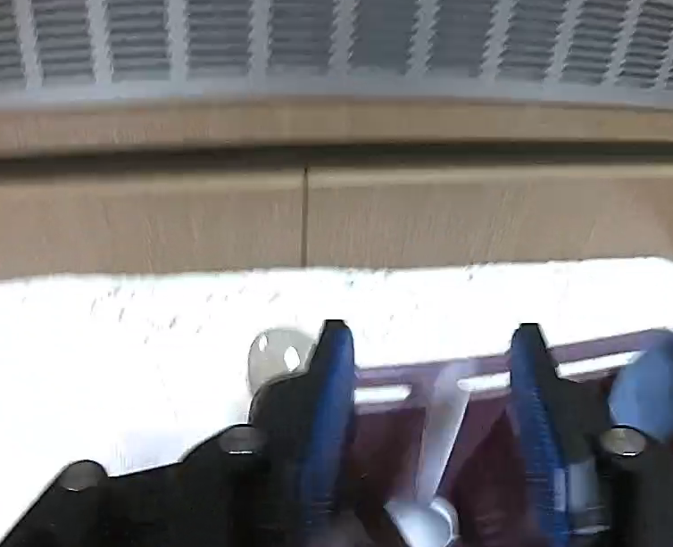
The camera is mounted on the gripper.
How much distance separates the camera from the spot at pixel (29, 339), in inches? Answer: It's 12.1 in away.
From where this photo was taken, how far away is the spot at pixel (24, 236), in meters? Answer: Around 0.304 m.
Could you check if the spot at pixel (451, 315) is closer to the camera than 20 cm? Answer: no
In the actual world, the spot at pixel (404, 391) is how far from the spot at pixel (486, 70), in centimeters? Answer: 16.5 cm or so.
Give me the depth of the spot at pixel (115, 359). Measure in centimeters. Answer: Around 30.7 cm.
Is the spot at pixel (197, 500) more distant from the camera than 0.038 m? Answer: yes
